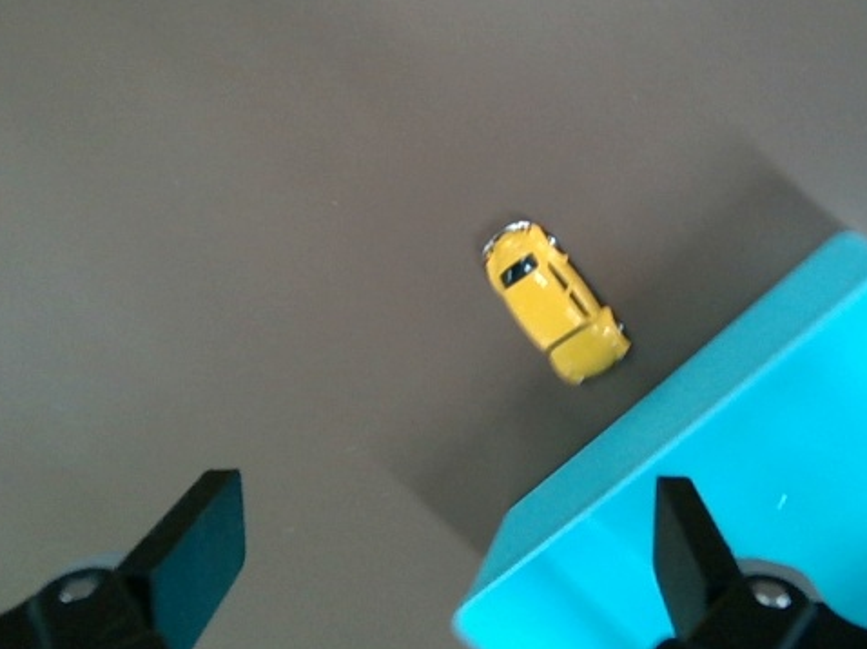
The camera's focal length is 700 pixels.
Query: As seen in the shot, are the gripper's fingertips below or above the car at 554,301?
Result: below
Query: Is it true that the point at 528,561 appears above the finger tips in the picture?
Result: no
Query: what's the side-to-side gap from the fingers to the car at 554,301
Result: right: 4.4 centimetres
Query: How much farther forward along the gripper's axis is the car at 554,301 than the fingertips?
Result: 25.1 centimetres
